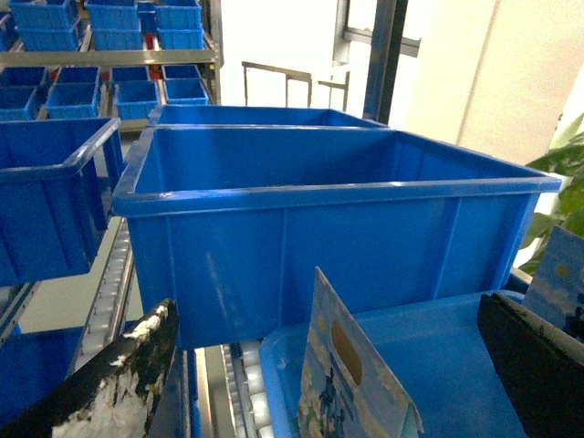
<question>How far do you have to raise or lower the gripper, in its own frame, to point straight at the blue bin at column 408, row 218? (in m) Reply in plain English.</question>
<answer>For the arm to point straight at the blue bin at column 408, row 218, its up/down shift in the gripper's own frame is 0.116 metres down.</answer>
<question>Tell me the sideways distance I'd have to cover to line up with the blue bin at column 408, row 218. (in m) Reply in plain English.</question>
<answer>The horizontal offset in the image from the tool tip to the blue bin at column 408, row 218 is 0.102 metres to the right.</answer>
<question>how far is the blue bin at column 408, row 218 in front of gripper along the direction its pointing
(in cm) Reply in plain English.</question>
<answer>The approach-axis offset between the TCP and the blue bin at column 408, row 218 is 25.5 centimetres.</answer>
